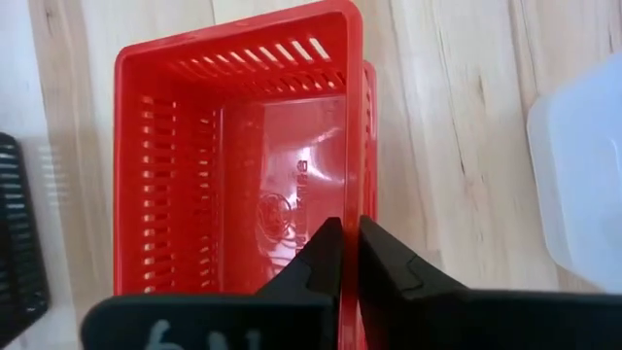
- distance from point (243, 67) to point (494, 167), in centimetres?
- roughly 17.3 centimetres
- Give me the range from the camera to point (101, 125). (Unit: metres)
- roughly 0.225 metres
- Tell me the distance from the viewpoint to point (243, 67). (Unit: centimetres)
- roughly 13.8 centimetres
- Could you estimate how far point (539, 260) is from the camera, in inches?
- roughly 8.2 inches
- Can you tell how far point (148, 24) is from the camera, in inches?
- roughly 8.8 inches
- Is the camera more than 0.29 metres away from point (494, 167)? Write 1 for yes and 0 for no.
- 0
